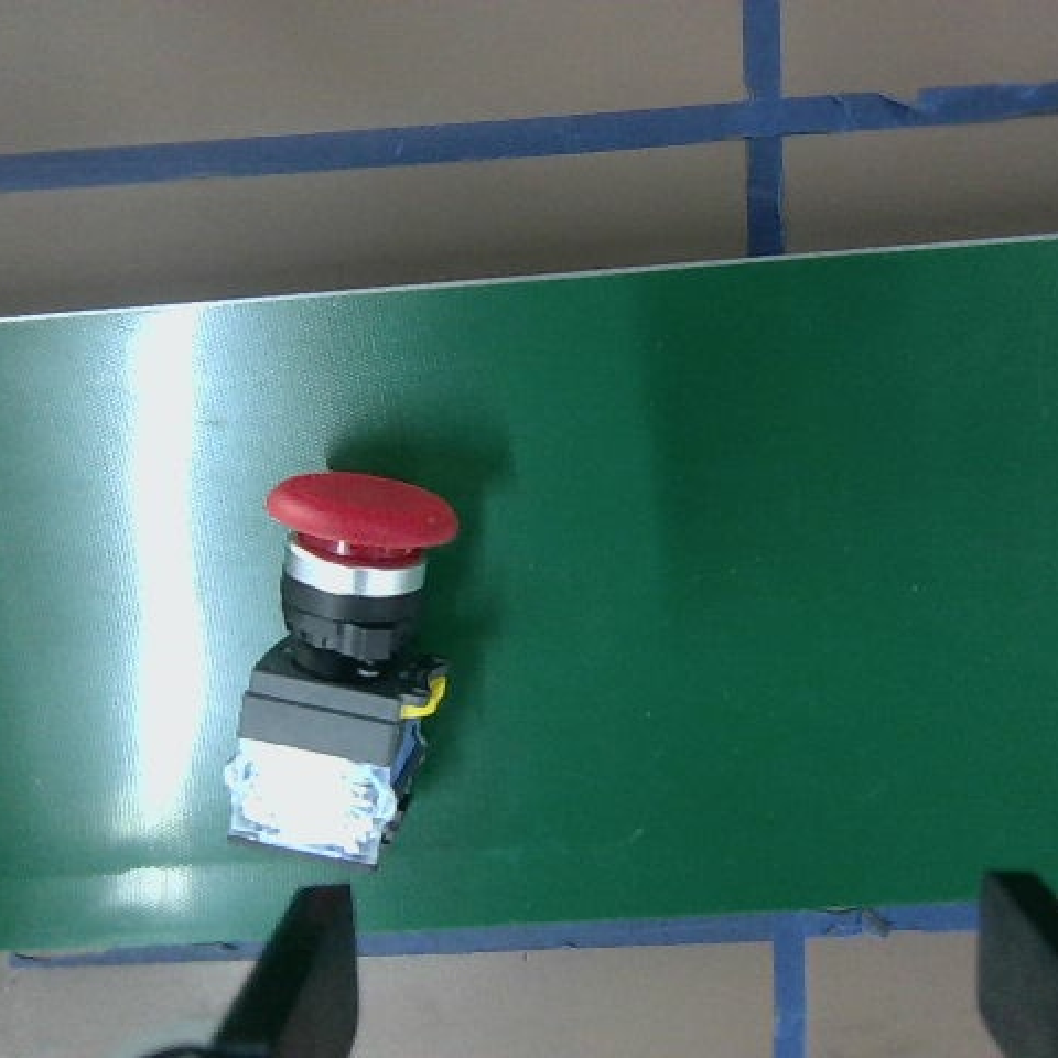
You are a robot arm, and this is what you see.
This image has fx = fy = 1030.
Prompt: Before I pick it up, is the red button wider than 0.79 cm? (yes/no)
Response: yes

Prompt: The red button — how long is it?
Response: 3.7 cm

